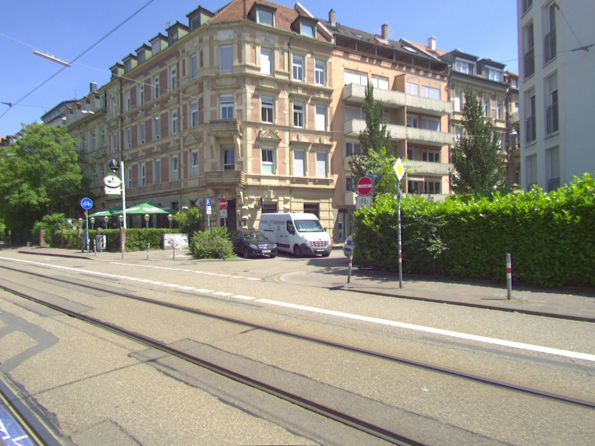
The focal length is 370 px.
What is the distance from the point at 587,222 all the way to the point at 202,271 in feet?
37.2

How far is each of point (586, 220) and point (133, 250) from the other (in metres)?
22.1

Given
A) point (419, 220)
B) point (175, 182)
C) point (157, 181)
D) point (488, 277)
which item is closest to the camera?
point (488, 277)

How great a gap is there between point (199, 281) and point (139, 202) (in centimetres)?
2520

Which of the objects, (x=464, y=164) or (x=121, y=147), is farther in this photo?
(x=121, y=147)

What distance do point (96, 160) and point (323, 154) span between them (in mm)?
24958

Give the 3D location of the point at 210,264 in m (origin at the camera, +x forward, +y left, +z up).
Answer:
(17.72, 4.19, -1.92)

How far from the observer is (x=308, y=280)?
11064mm

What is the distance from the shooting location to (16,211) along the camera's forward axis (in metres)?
31.9

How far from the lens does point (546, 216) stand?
8716mm

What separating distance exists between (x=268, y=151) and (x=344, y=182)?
698 cm

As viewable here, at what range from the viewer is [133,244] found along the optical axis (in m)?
23.0

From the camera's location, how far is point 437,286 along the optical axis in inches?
364

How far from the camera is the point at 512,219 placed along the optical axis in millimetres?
9161

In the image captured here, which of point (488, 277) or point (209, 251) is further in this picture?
point (209, 251)

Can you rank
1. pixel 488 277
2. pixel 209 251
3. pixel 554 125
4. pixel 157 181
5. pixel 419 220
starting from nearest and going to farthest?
pixel 488 277, pixel 419 220, pixel 554 125, pixel 209 251, pixel 157 181

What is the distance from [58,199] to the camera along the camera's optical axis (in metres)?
36.1

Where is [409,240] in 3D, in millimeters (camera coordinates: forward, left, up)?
(10808, -3214, -499)

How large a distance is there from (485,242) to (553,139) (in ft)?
23.9

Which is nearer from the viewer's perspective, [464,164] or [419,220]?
[419,220]

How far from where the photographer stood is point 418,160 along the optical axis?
1354 inches

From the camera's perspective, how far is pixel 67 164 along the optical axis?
34.8 m

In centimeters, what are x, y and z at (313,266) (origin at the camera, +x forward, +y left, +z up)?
(1547, -64, -175)
